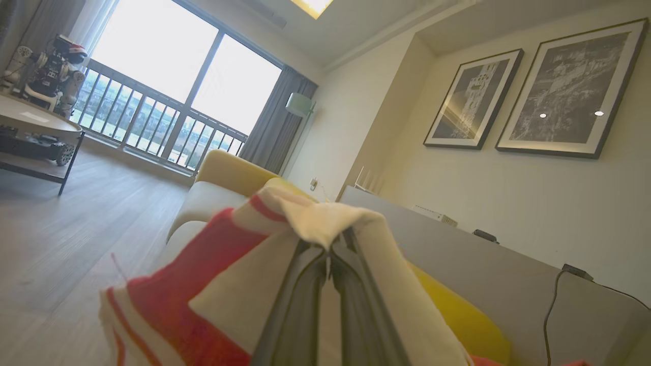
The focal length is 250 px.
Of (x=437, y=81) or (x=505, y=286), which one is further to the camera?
(x=437, y=81)

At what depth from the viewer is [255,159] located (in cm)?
348.1

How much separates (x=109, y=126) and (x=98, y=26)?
109.4cm

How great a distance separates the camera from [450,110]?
160.0 centimetres

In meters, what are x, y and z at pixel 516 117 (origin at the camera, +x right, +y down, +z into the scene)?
(0.951, -0.383, 1.214)

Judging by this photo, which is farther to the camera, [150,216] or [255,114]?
[255,114]

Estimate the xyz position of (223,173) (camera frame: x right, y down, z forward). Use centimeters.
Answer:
(-105.1, -21.3, 254.0)

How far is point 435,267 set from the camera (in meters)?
1.00

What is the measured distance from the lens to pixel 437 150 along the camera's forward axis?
5.213 ft

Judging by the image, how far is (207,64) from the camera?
3229mm

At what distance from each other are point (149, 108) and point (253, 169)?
171.7 centimetres

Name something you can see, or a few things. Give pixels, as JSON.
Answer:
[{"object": "garment", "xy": [203, 289]}]

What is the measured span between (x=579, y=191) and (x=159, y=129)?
390.6 cm

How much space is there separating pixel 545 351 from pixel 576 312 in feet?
0.42

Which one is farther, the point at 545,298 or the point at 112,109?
the point at 112,109

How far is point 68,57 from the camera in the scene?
1971 mm

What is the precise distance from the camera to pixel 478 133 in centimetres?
135.2

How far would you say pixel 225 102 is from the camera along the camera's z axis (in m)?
3.39
